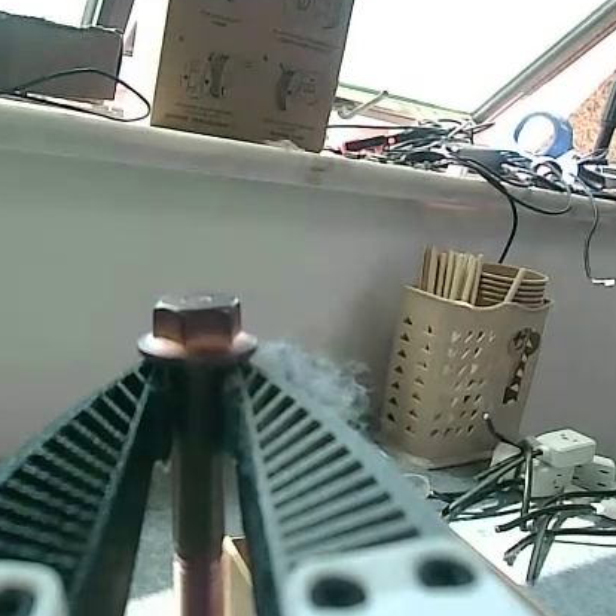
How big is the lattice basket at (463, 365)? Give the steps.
Actual size ≈ 15.5 cm
Edge pixels: (443, 465), (475, 306)
Size in the image = √((475 - 443)² + (465 - 306)²) = 162 px
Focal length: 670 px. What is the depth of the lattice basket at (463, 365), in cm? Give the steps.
Distance from the camera = focal length × actual size / size in the image = 670 × 15.5 / 162 = 64.1 cm
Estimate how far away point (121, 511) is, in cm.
9.5
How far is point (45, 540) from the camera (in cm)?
8.5
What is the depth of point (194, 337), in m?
0.120
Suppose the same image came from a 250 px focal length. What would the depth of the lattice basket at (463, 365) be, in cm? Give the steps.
Distance from the camera = focal length × actual size / size in the image = 250 × 15.5 / 162 = 23.9 cm
